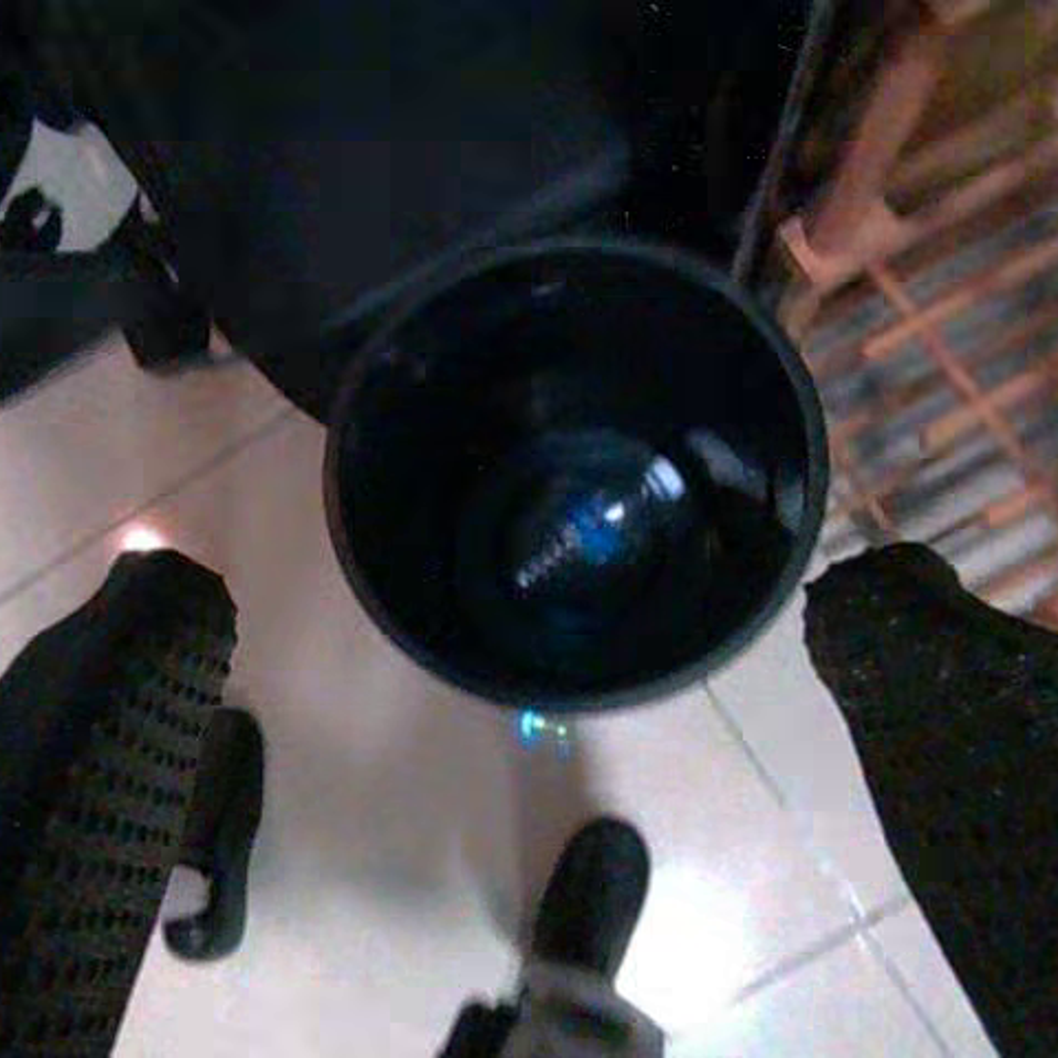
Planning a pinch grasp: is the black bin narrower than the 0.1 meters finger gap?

nope

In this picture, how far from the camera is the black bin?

about 0.636 meters

